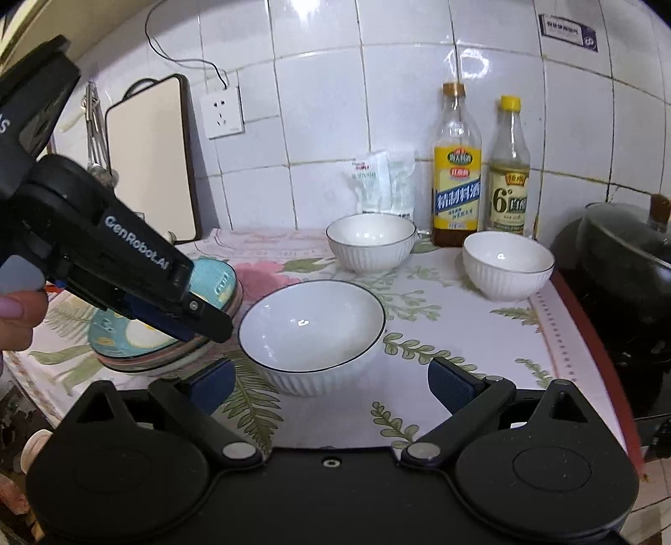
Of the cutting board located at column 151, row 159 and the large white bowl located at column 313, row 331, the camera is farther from the cutting board.
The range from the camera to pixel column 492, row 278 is 0.306 m.
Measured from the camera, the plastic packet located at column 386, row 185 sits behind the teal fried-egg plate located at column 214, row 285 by 0.097 m.
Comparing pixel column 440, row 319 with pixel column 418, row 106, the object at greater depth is pixel column 418, row 106.
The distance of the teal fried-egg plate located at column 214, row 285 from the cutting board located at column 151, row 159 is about 0.407 m.
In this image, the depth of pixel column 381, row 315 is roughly 0.248 m.
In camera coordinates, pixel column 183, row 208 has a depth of 0.581 m.
